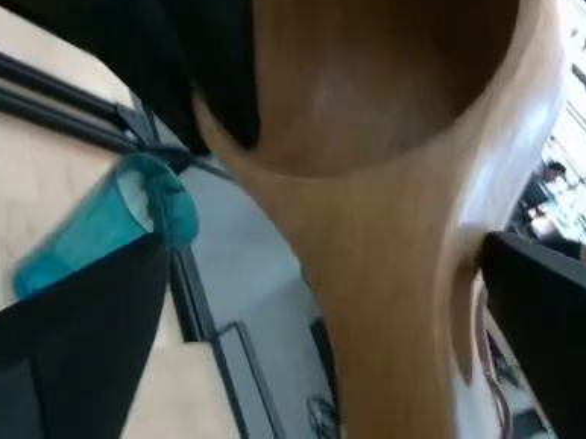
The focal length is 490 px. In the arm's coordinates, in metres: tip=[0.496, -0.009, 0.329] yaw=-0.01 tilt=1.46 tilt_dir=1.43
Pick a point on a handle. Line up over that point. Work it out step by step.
Handle: at (427, 318)
Where the gripper would land: (324, 251)
Error right in the picture ≈ 0.011 m
Error up in the picture ≈ -0.020 m
Picture right, in the arm's axes = (cos(yaw), sin(yaw)) = (cos(-0.01), sin(-0.01)) = (1.000, -0.010)
Picture up, in the arm's axes = (-sin(yaw), cos(yaw)) = (0.010, 1.000)
Move = error right × picture right + error up × picture up = 0.011 × (1.000, -0.010) + (-0.020) × (0.010, 1.000) = (0.011, -0.020) m
Goal = tip + move = (0.496, -0.009) + (0.011, -0.020) = (0.507, -0.029) m
Distance to move = √(0.011² + (-0.020)²) = 0.023 m
Already lined up (within 0.02 m)? 0.023 ≥ 0.02, so no
